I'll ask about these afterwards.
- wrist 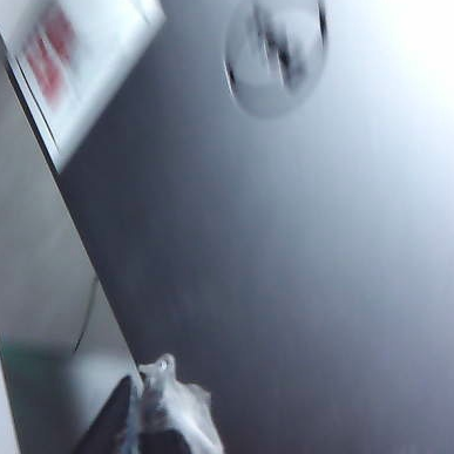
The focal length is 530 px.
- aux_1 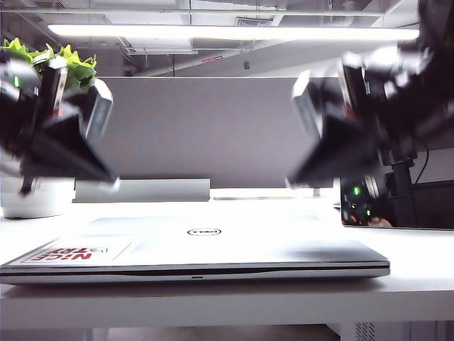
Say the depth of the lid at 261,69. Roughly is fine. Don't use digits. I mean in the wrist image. Nineteen centimetres
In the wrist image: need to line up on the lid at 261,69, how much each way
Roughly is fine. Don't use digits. Right three centimetres, up one centimetre
